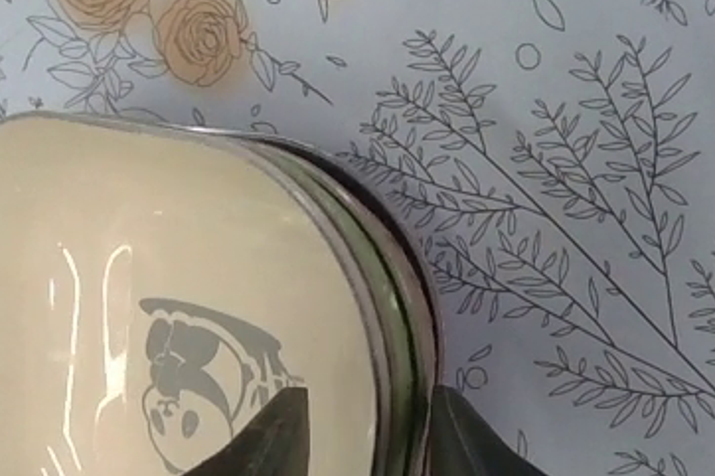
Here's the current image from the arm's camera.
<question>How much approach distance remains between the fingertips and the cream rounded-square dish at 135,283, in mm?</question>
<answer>Along the gripper's pointing direction, the cream rounded-square dish at 135,283 lies ahead of the fingertips by 55 mm.</answer>
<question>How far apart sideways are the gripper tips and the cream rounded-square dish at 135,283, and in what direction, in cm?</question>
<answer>The TCP must translate sideways to align with the cream rounded-square dish at 135,283, by 6.3 cm left.</answer>
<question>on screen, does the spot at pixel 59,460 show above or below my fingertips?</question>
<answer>The spot at pixel 59,460 appears below the fingertips in the camera image.</answer>
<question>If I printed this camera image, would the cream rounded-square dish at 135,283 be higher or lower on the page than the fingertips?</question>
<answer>The cream rounded-square dish at 135,283 is higher in the camera image.</answer>
